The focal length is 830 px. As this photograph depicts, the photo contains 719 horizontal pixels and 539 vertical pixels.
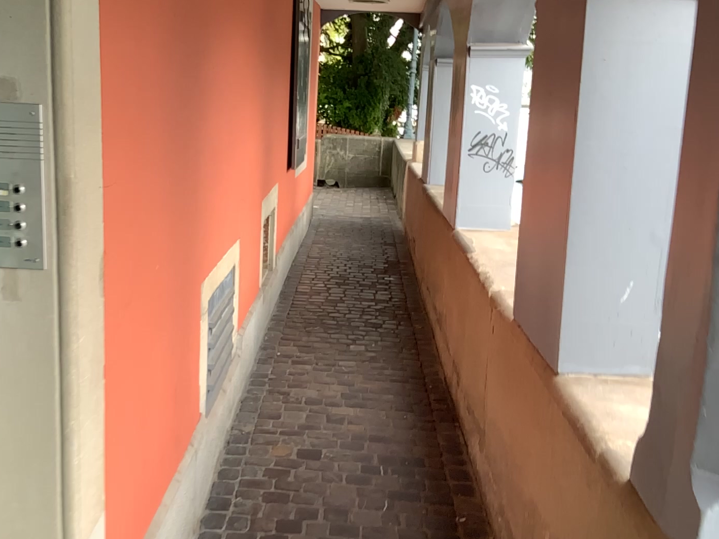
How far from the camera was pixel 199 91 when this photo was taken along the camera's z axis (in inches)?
96.9

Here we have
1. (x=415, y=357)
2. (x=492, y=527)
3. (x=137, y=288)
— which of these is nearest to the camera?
(x=137, y=288)

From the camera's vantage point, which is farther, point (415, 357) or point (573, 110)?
point (415, 357)

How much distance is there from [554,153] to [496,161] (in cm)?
208

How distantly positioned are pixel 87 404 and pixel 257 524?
132 cm

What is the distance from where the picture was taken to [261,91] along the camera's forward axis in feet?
13.7

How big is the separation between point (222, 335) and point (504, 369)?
3.67 ft

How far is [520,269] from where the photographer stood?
2488 mm

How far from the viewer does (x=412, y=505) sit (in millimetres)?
2882

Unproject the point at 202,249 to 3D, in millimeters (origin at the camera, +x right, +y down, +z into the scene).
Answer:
(-513, -64, 2686)

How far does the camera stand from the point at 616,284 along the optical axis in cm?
210

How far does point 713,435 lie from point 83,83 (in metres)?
1.17

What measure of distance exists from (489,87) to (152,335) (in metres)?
2.77

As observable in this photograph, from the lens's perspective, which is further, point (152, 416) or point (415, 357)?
point (415, 357)

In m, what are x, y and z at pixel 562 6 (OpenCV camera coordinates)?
(0.50, -0.65, 2.09)

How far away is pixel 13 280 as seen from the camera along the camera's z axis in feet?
4.59

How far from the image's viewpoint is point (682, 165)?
4.44 ft

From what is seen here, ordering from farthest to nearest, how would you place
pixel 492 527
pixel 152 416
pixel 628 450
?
pixel 492 527 → pixel 152 416 → pixel 628 450

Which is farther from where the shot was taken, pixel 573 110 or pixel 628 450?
pixel 573 110

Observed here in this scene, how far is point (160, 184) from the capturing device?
1996 mm

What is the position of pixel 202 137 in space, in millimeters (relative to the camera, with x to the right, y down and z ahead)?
(-491, -413, 2568)

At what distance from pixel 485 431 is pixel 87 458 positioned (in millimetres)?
1770

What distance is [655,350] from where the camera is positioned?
6.83ft
